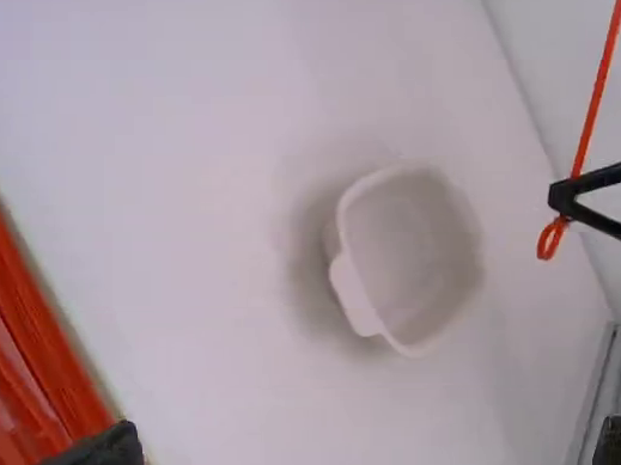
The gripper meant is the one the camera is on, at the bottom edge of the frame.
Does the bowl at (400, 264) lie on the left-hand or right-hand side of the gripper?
right

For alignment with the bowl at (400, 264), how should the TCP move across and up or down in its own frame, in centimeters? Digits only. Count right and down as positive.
[2.9, 11.2]

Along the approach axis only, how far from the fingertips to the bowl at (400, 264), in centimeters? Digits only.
32.7

